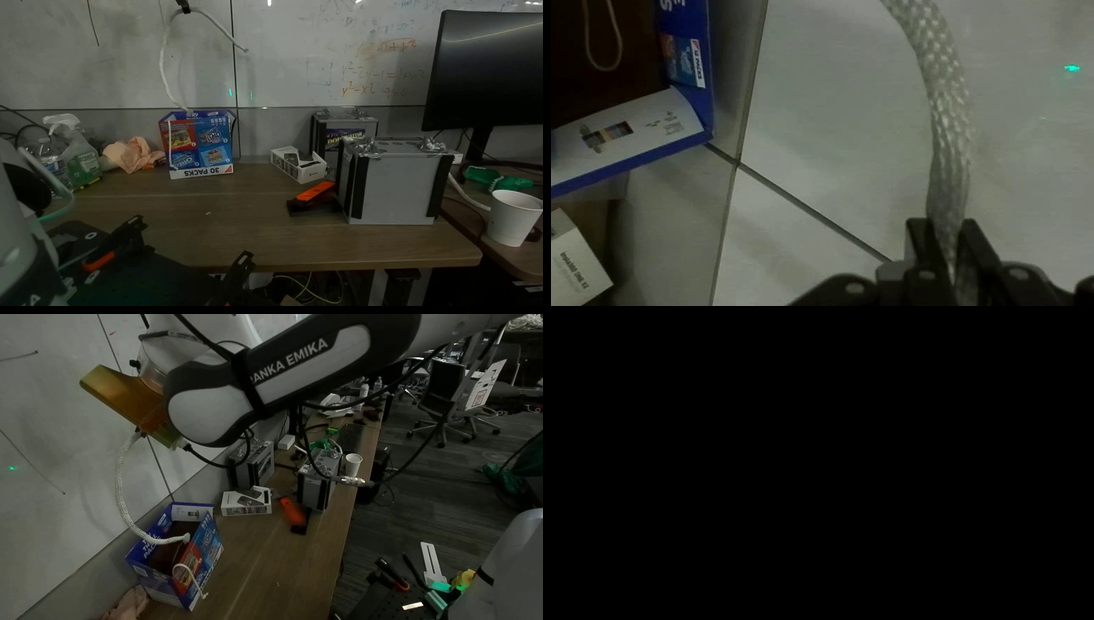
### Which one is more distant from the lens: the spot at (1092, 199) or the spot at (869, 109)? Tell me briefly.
Probably the spot at (869, 109).

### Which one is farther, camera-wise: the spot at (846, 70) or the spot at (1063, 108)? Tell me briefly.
The spot at (846, 70) is more distant.

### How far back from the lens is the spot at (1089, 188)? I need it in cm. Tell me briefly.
It's roughly 29.3 cm from the lens.

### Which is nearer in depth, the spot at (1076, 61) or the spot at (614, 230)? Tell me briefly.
The spot at (1076, 61) is nearer.

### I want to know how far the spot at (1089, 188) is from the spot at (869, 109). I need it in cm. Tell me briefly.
They're about 17.8 cm apart.

